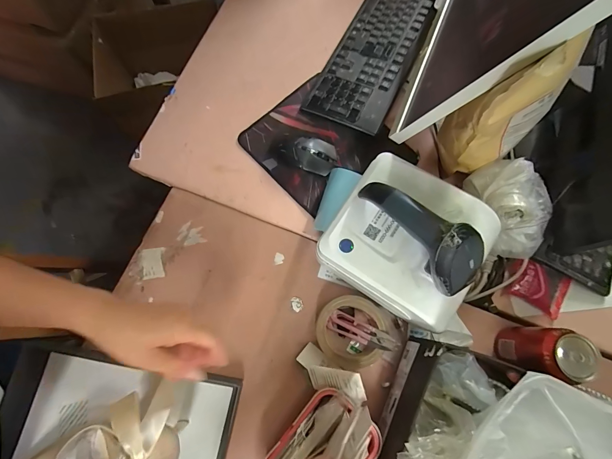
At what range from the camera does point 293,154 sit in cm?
51.5

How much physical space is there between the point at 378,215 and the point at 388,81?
301mm

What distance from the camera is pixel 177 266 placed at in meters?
0.500

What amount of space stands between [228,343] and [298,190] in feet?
0.888

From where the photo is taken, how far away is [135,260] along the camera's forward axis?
49.8 centimetres

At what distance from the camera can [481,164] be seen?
479 millimetres

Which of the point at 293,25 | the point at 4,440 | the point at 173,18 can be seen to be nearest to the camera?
the point at 4,440

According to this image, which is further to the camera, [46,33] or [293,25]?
[46,33]

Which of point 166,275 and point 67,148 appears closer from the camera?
point 166,275

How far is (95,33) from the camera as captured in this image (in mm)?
1017

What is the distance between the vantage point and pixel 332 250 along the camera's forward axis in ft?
1.274

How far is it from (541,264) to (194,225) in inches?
22.15

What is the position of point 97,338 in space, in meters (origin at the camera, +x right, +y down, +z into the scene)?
(-0.207, 0.108, 0.305)

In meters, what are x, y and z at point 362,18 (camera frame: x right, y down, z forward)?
(0.113, -0.417, 0.608)

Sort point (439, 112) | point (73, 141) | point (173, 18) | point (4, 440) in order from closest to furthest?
point (439, 112)
point (4, 440)
point (173, 18)
point (73, 141)

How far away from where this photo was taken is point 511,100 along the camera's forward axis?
35.2 centimetres

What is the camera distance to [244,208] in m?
0.526

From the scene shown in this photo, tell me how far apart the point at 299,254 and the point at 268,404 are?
0.228m

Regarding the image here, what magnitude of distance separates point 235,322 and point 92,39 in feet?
3.670

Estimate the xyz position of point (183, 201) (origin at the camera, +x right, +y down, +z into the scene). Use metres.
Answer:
(-0.211, -0.048, 0.529)

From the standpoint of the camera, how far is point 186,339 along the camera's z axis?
1.061 ft

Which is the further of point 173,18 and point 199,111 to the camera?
point 173,18

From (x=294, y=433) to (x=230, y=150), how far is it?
449 millimetres
